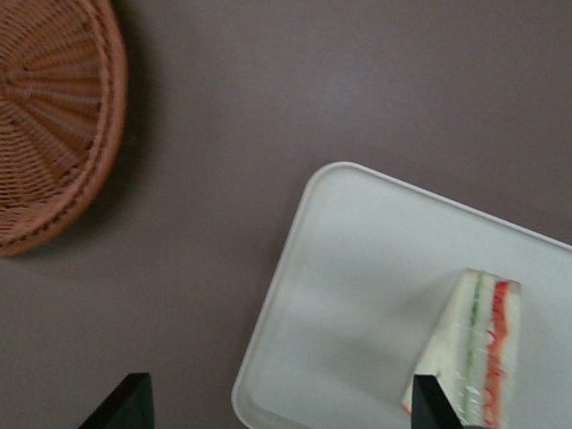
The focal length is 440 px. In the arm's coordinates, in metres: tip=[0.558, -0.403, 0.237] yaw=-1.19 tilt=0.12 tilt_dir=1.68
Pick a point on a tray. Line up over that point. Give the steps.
Tray: at (377, 250)
Going straight down, the gripper lands at: (334, 262)
Error right in the image: about 0.038 m
Error up in the image: about 0.012 m
Image right, in the arm's axes = (cos(yaw), sin(yaw)) = (cos(-1.19), sin(-1.19)) = (0.372, -0.928)
Image up, in the arm's axes = (-sin(yaw), cos(yaw)) = (0.928, 0.372)
Move = error right * image right + error up * image up = 0.038 * (0.372, -0.928) + 0.012 * (0.928, 0.372) = (0.025, -0.031) m
Goal = tip + move = (0.558, -0.403) + (0.025, -0.031) = (0.583, -0.434) m
Distance to move = sqrt(0.025^2 + (-0.031)^2) = 0.040 m
Lined up to begin with (within 0.02 m)? 0.040 >= 0.02, so no
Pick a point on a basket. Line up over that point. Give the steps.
Basket: at (38, 55)
Going straight down, the gripper lands at: (334, 262)
Error right in the image: about -0.252 m
Error up in the image: about 0.181 m
Image right, in the arm's axes = (cos(yaw), sin(yaw)) = (cos(-1.19), sin(-1.19)) = (0.372, -0.928)
Image up, in the arm's axes = (-sin(yaw), cos(yaw)) = (0.928, 0.372)
Move = error right * image right + error up * image up = -0.252 * (0.372, -0.928) + 0.181 * (0.928, 0.372) = (0.074, 0.301) m
Goal = tip + move = (0.558, -0.403) + (0.074, 0.301) = (0.632, -0.102) m
Distance to move = sqrt(0.074^2 + 0.301^2) = 0.310 m
Lined up to begin with (within 0.02 m)? 0.310 >= 0.02, so no
